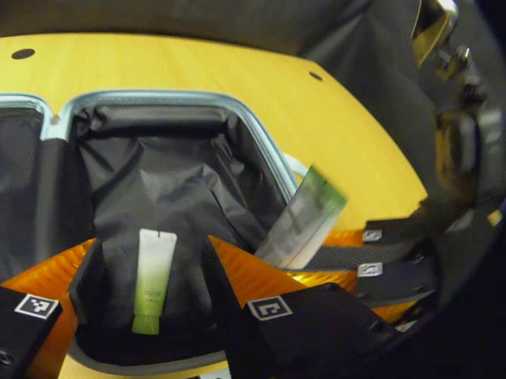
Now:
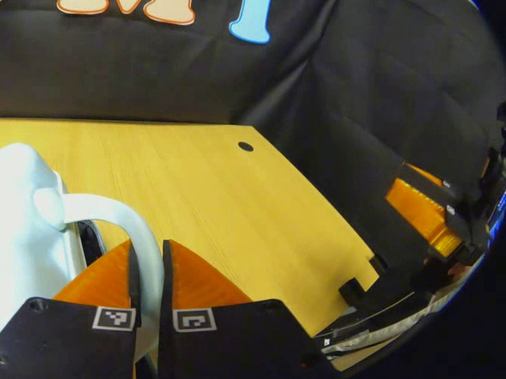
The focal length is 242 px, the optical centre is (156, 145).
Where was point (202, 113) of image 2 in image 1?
[276, 47]
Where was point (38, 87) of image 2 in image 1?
[126, 2]
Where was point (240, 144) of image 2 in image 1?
[310, 73]
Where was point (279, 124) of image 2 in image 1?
[338, 63]
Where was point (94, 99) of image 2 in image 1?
[180, 19]
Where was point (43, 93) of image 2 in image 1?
[130, 8]
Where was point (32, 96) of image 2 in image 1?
[119, 11]
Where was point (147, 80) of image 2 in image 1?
[231, 6]
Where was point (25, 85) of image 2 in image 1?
out of view
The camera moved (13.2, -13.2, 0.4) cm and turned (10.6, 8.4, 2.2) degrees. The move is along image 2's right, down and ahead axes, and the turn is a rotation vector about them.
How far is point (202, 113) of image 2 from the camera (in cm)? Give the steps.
In image 1: (276, 47)
Lens distortion: too large to triangulate
Estimated depth ≈ 80.7 cm
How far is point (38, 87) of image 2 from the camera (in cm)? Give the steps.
In image 1: (126, 2)
Lens distortion: too large to triangulate
Estimated depth ≈ 54.1 cm
